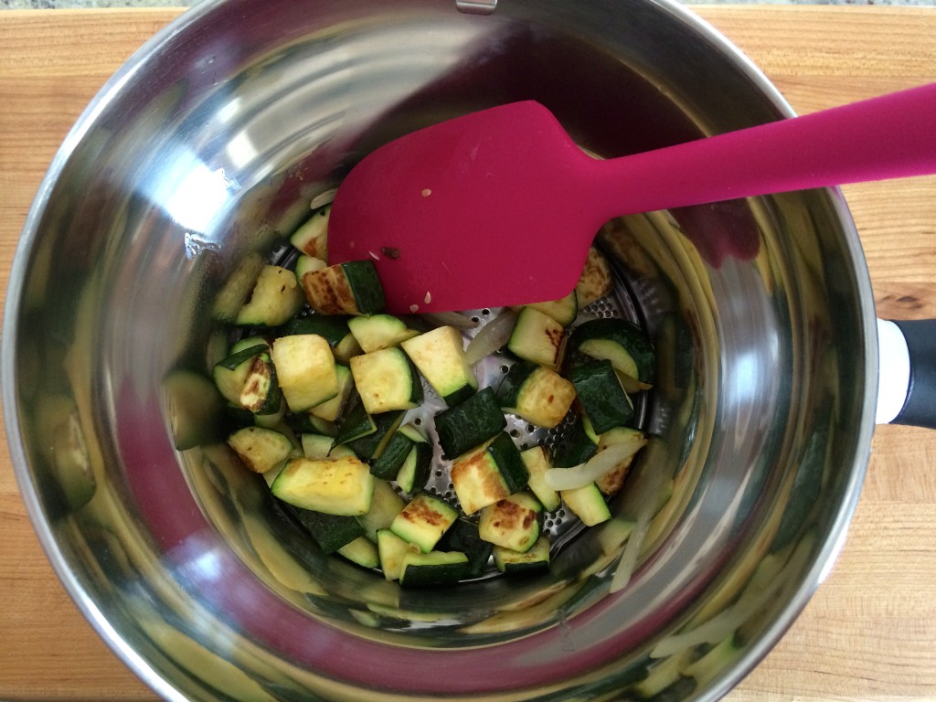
**Question:** What's the 3D distance the green zucchini skin at (x=621, y=338) to the spatula head at (x=469, y=212)? Reply in plain English.
**Answer:** Roughly 8cm.

**Question:** Tell me the distance between the camera and the sliced onion at (x=591, y=467). Reply in plain English.
**Answer:** Looks like 34cm.

**Question:** What's the depth of the diced zucchini at (x=325, y=484) in this frame? Reply in plain English.
**Answer:** 32cm or so.

**Question:** Need depth of the spatula head from the camera. Reply in plain English.
**Answer:** 32cm from the camera.

**Question:** What's the depth to pixel (x=186, y=275)? Reply in plain English.
**Answer:** 32cm, roughly.

**Question:** Is the green zucchini skin at (x=621, y=338) less than 80cm away from where the picture was taken? (Y/N)
**Answer:** Y

**Question:** Work out how far the sliced onion at (x=591, y=467) is from the cooked vegetable pile at (x=374, y=428). Reply in plain English.
**Answer:** Around 8cm, point to point.

**Question:** Estimate depth: the cooked vegetable pile. Reply in plain English.
**Answer:** 33cm.

